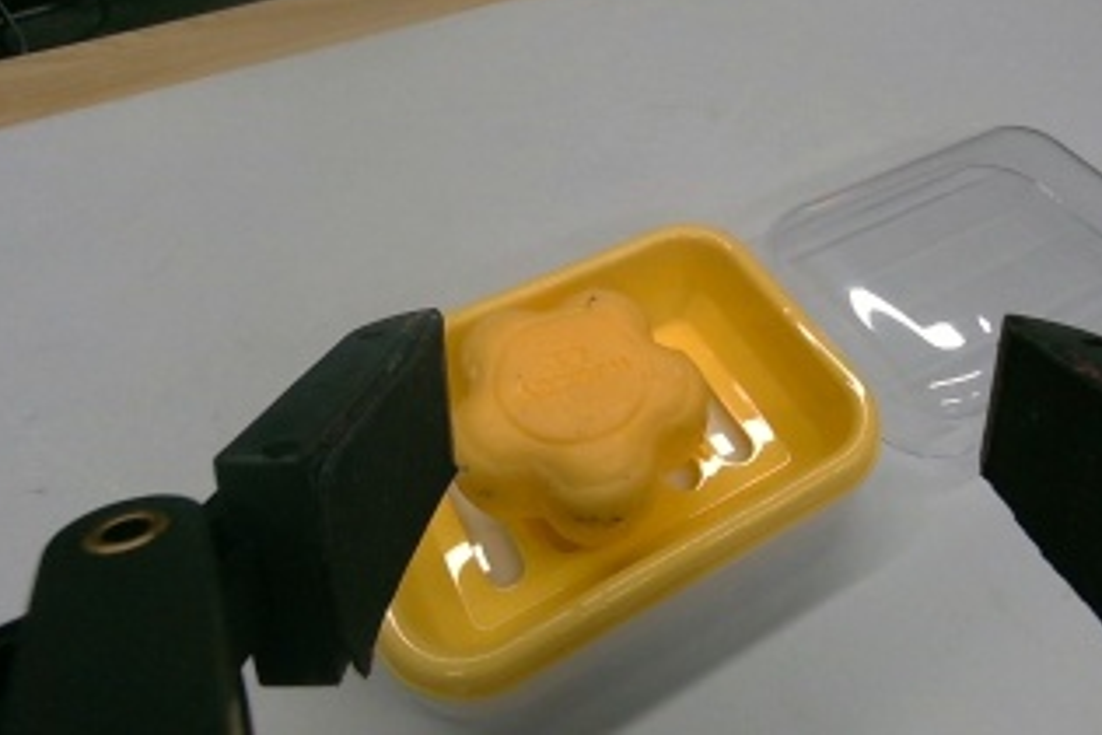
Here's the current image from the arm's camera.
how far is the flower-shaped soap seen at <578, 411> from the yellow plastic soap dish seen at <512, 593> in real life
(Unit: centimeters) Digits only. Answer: 5.2
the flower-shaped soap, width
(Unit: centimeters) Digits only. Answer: 6.2
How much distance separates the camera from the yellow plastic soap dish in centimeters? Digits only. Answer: 18.8
